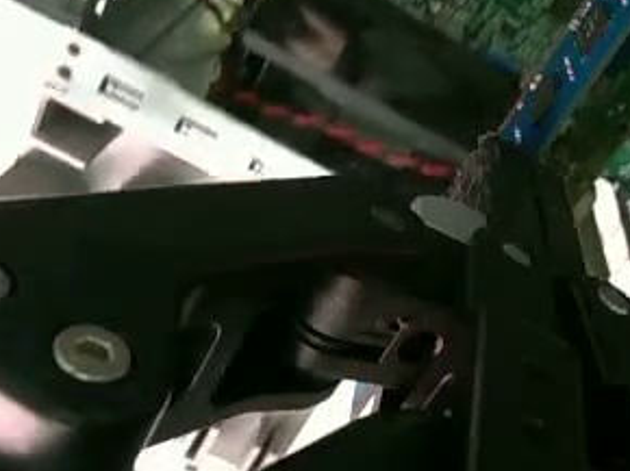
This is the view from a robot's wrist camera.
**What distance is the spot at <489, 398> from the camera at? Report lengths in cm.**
I'd say 9 cm.

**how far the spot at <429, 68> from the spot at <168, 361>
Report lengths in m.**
Just about 0.23 m.

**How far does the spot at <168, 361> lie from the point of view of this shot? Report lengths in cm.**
Close to 8 cm.

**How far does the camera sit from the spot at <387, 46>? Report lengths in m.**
0.29 m from the camera.

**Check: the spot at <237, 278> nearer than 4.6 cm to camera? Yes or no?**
No

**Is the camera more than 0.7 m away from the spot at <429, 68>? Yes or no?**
No

